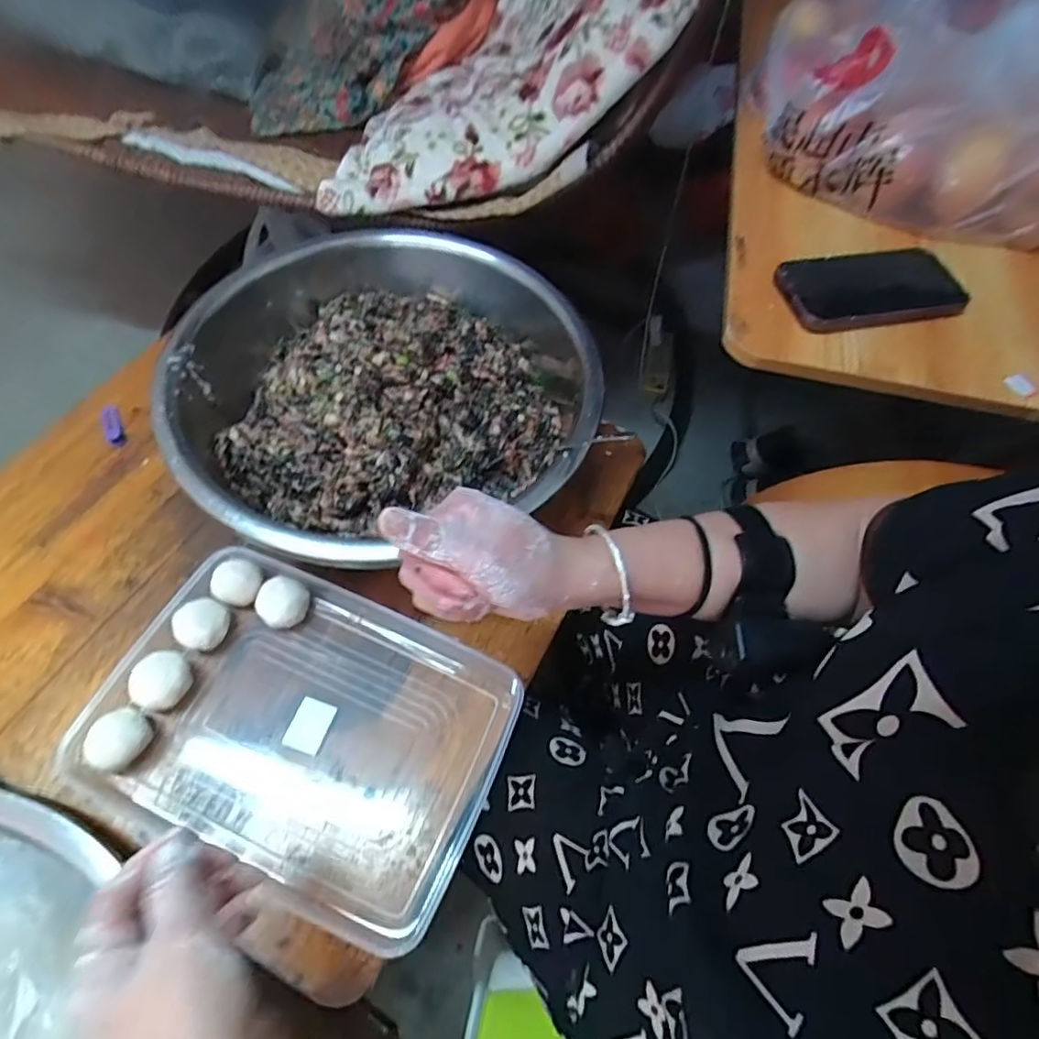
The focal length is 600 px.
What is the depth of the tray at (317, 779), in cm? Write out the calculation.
Endpoints: (115, 666), (469, 841)
Physical size ≈ 32.1 cm
Size in pixels = sqrt((469 - 115)^2 + (841 - 666)^2) = 395 px
Distance from the camera = focal length * physical size / size in pixels = 600 * 32.1 / 395 = 48.8 cm
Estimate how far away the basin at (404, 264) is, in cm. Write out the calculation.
Endpoints: (151, 398), (603, 398)
Physical size ≈ 44.4 cm
Size in pixels = 603 - 151 = 452 px
Distance from the camera = focal length * physical size / size in pixels = 600 * 44.4 / 452 = 58.9 cm
